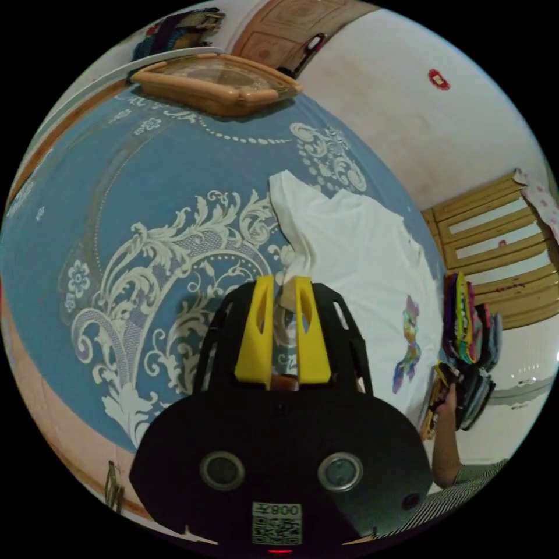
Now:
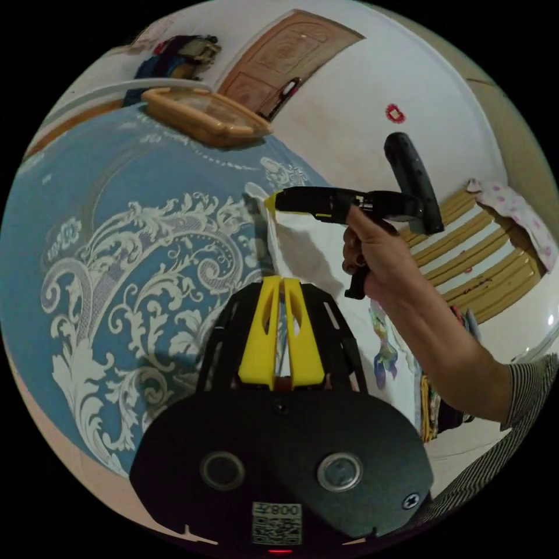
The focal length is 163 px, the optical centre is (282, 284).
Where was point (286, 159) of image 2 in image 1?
[321, 123]
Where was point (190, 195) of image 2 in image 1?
[204, 198]
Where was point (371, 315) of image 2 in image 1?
[404, 318]
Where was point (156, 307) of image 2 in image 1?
[187, 348]
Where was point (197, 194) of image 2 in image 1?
[213, 193]
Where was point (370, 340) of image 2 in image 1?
[395, 345]
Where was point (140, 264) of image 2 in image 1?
[160, 305]
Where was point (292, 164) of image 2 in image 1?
[329, 128]
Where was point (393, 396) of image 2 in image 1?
[404, 398]
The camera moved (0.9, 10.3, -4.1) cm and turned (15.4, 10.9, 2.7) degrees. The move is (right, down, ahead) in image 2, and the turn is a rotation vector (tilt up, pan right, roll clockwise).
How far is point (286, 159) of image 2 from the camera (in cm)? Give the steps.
In image 1: (321, 123)
Lens distortion: too large to triangulate
Depth ≈ 63.7 cm
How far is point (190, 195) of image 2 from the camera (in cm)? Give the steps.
In image 1: (204, 198)
Lens distortion: too large to triangulate
Depth ≈ 26.1 cm
